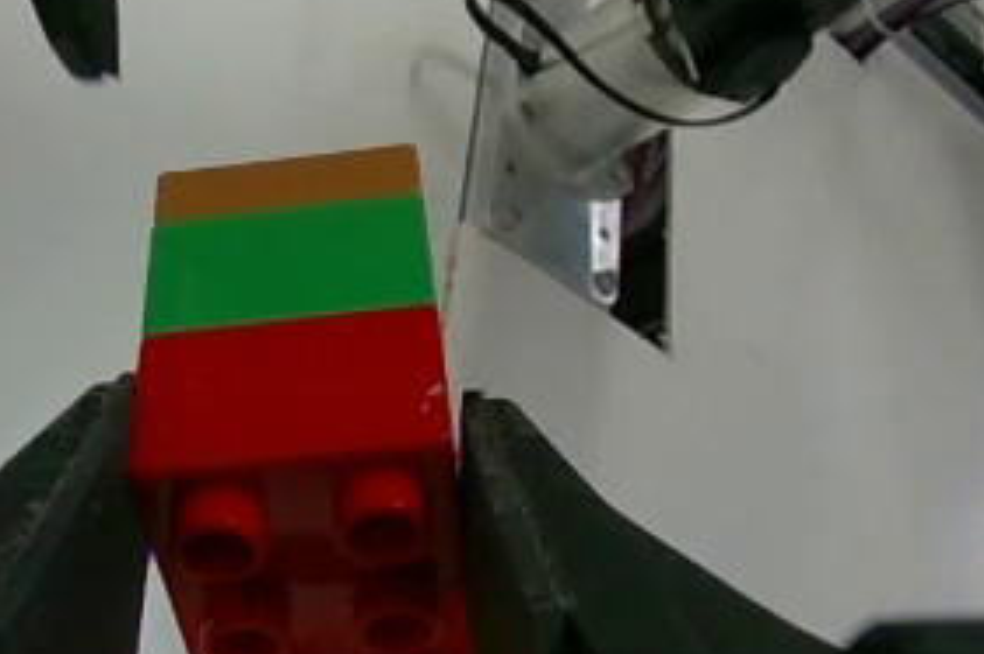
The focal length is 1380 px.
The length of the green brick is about 3.1 cm.
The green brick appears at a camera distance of 15.2 cm.
